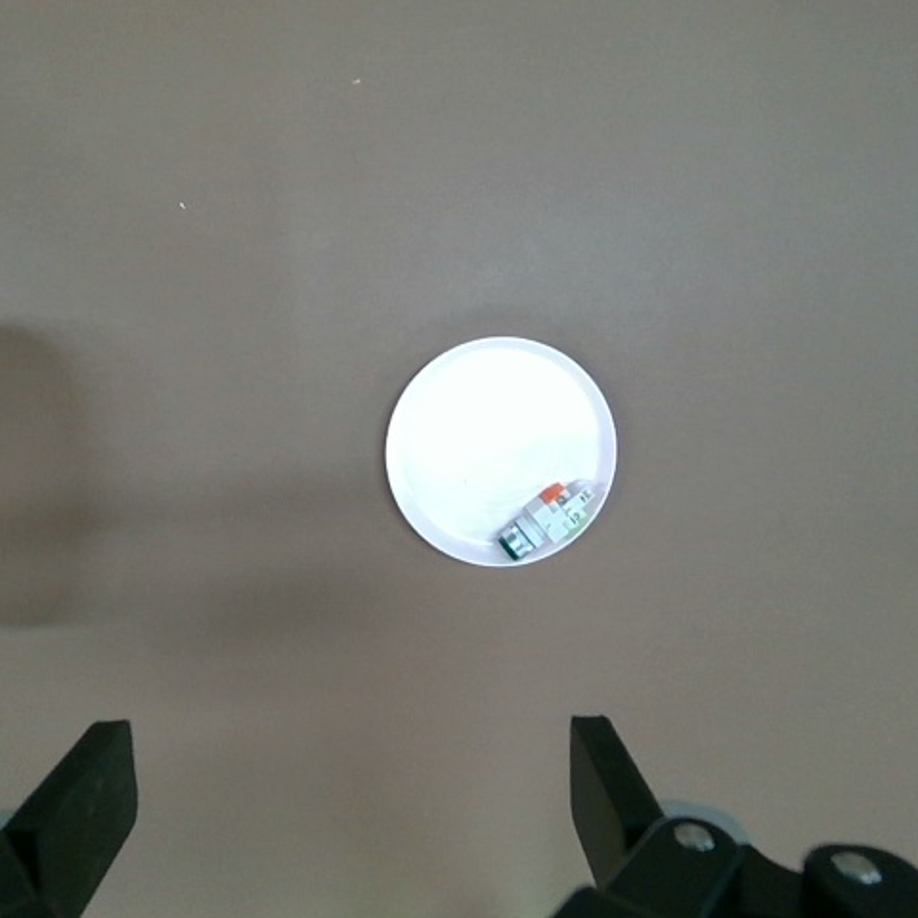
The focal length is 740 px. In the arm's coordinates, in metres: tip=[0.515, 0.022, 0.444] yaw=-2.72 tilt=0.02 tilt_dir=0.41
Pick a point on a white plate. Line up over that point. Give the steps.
White plate: at (446, 431)
Going straight down, the gripper lands at: (397, 473)
Error right in the picture ~ 0.041 m
Error up in the picture ~ 0.032 m
Picture right, in the arm's axes = (cos(yaw), sin(yaw)) = (cos(-2.72), sin(-2.72)) = (-0.912, -0.409)
Picture up, in the arm's axes = (-sin(yaw), cos(yaw)) = (0.409, -0.912)
Move = error right * picture right + error up * picture up = 0.041 * (-0.912, -0.409) + 0.032 * (0.409, -0.912) = (-0.024, -0.046) m
Target = tip + move = (0.515, 0.022) + (-0.024, -0.046) = (0.491, -0.024) m
Distance to move = sqrt((-0.024)**2 + (-0.046)**2) = 0.052 m
Already lined up (within 0.02 m)? 0.052 >= 0.02, so no
